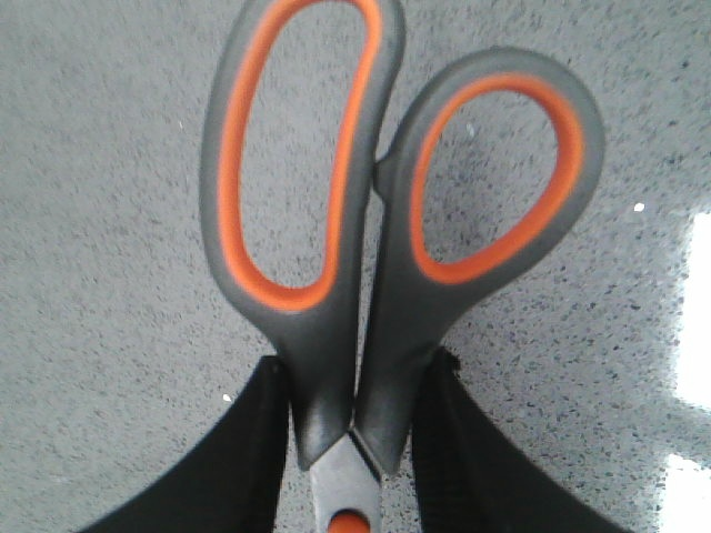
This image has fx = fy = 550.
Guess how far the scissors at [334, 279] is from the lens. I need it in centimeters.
10.8 cm
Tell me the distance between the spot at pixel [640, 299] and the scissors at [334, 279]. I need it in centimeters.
20.2 cm
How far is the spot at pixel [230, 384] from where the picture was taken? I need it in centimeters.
33.3 cm
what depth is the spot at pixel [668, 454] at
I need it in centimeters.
24.9 cm
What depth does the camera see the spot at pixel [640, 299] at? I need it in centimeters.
25.7 cm
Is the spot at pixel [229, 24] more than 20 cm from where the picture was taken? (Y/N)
Y
